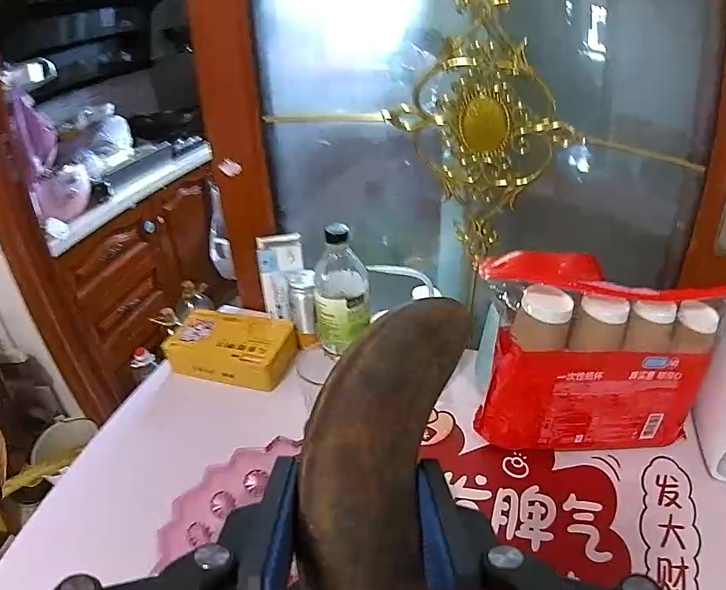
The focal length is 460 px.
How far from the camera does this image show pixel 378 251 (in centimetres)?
68.2

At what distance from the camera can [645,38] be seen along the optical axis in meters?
0.398

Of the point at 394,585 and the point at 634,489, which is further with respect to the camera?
the point at 634,489

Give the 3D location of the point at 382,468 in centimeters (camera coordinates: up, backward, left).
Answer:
(-4.2, -10.4, -0.5)

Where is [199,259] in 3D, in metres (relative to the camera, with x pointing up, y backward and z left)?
(0.162, -1.835, 0.690)

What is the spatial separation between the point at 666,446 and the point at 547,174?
1.289 feet

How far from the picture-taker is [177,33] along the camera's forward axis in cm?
186.9

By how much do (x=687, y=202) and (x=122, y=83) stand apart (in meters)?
2.250

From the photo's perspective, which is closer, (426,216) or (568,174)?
(568,174)

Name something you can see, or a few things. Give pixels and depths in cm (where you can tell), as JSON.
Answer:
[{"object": "dark brown overripe banana", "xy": [377, 494], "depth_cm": 10.1}, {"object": "pink glass fruit bowl", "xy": [214, 500]}]

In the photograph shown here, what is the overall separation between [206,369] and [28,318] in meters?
0.930

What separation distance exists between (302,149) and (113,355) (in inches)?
45.46

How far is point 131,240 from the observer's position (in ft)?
4.761

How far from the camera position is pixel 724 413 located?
0.408 m

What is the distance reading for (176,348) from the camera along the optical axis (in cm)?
63.2

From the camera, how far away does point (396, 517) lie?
0.099m

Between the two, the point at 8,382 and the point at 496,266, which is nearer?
the point at 496,266

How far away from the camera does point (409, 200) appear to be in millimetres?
630
